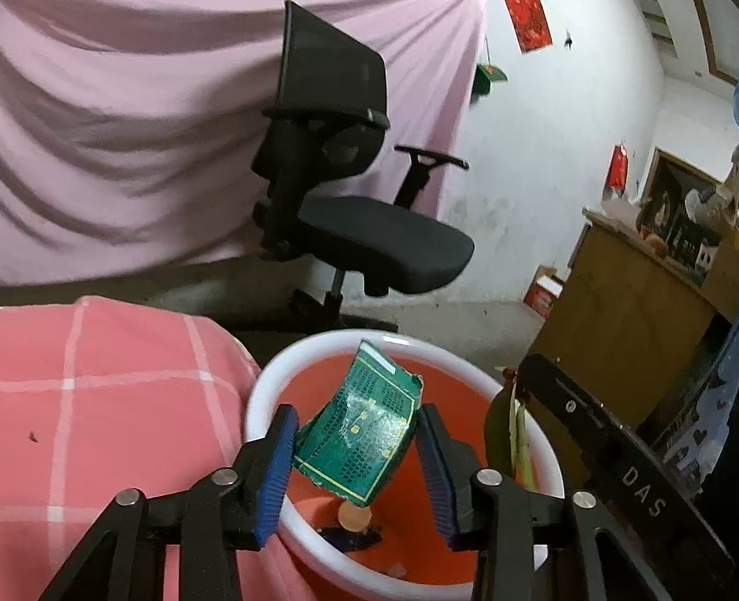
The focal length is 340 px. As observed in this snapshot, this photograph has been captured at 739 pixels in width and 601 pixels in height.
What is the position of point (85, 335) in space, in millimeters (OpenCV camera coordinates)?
(-218, 21, 187)

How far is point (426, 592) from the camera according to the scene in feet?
0.420

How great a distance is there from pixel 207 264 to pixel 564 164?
6.505ft

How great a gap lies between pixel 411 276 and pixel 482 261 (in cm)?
131.3

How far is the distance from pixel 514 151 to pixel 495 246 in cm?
53.0

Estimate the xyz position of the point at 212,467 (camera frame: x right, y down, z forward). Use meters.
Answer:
(-0.087, 0.091, 0.154)

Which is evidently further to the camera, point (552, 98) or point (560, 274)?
point (560, 274)

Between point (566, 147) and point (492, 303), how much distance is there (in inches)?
43.44

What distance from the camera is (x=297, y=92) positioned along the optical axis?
22.73 inches

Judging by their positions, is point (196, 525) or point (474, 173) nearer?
point (196, 525)

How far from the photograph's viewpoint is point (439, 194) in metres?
1.151

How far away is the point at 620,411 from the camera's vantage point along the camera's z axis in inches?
23.79

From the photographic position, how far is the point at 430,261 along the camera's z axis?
60.5 centimetres

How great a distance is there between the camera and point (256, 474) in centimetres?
7.4

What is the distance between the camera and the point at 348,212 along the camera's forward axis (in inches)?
28.55

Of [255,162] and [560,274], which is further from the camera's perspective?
[560,274]

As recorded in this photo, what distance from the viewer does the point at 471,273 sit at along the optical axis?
1.725m
